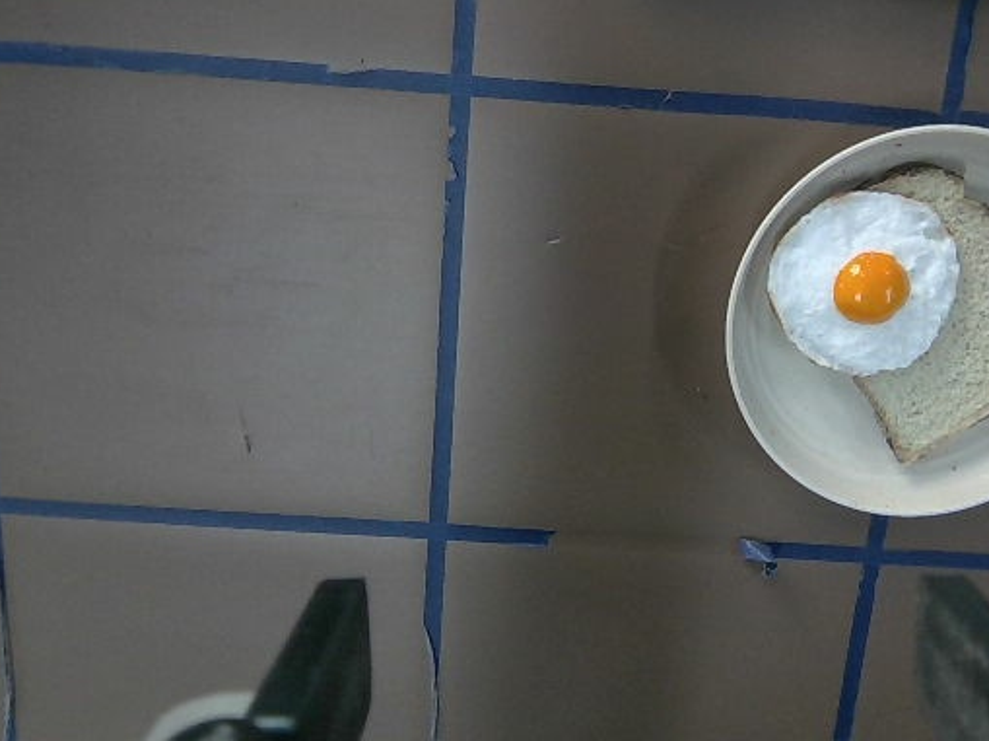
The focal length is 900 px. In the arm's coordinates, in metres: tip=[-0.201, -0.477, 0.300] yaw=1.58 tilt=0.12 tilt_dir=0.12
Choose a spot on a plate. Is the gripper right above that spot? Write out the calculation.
Plate: at (807, 411)
Where the gripper would land: (581, 256)
Gap right in the image ≈ 0.118 m
Gap up in the image ≈ -0.082 m
Image right, in the arm's axes = (cos(yaw), sin(yaw)) = (cos(1.58), sin(1.58)) = (-0.009, 1.000)
Image up, in the arm's axes = (-sin(yaw), cos(yaw)) = (-1.000, -0.009)
Move = gap right × image right + gap up × image up = 0.118 × (-0.009, 1.000) + (-0.082) × (-1.000, -0.009) = (0.081, 0.119) m
Target = tip + move = (-0.201, -0.477) + (0.081, 0.119) = (-0.120, -0.358) m
Length of the move = √(0.081² + 0.119²) = 0.144 m
Lined up (within 0.02 m)? 0.144 ≥ 0.02, so no
